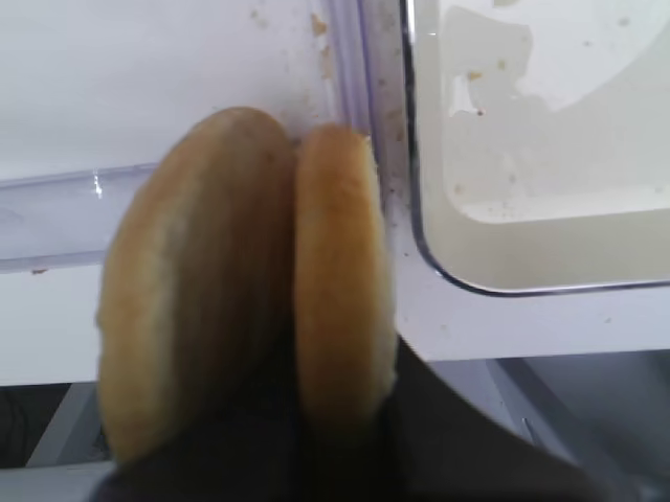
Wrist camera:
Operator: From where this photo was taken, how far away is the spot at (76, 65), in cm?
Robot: approximately 14.5cm
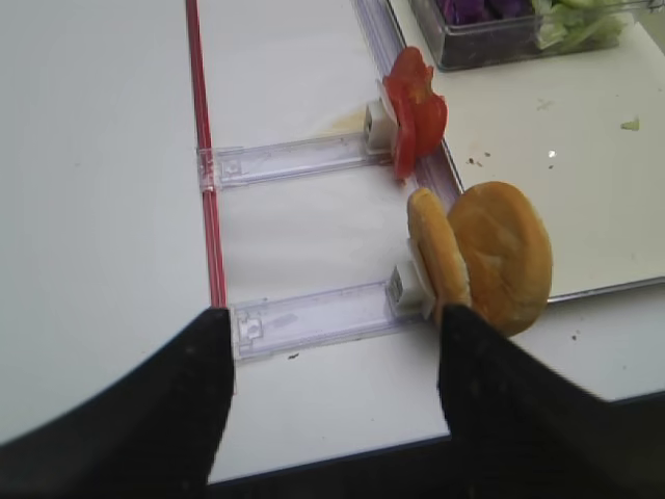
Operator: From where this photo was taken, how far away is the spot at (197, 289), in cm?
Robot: approximately 35.3cm
